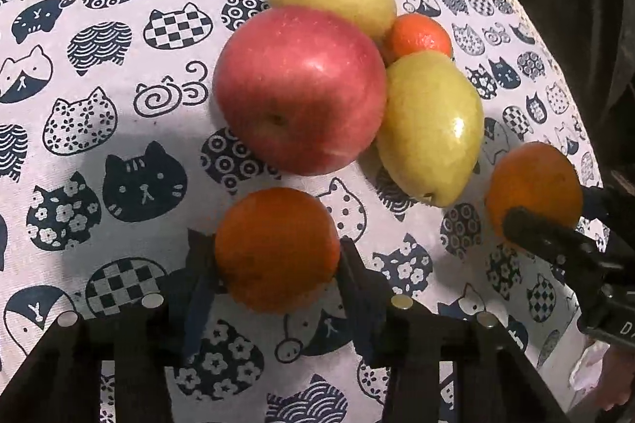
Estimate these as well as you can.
Sweeping the red apple closer to the small tangerine at pixel (418, 36): fingers go on which side of the red apple, left or right, in the camera view?
Answer: left
A bar sliding in from the left side of the image would reach which one last, the red apple or the small tangerine at pixel (418, 36)?
Answer: the small tangerine
